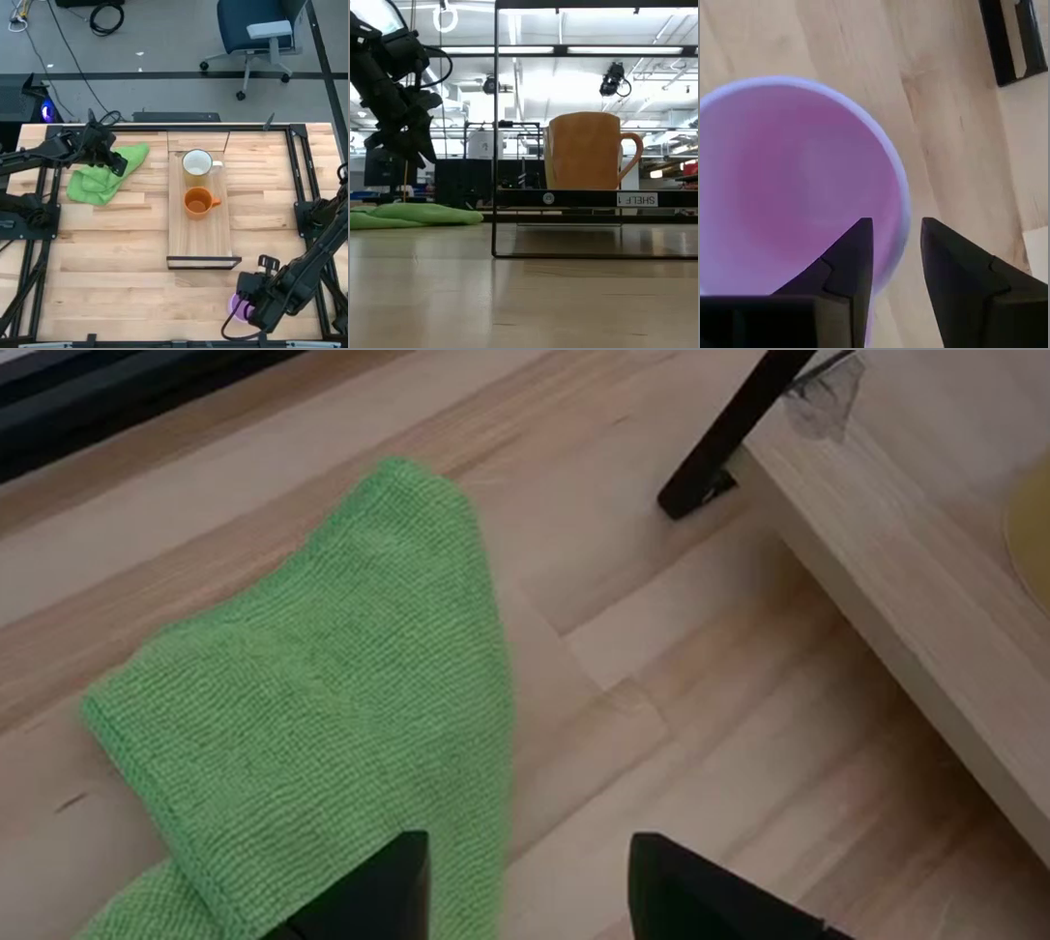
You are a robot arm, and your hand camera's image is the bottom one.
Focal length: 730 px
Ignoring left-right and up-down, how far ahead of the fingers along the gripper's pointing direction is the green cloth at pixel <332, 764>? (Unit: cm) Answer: 7.3 centimeters
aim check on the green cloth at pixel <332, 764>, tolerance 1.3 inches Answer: no
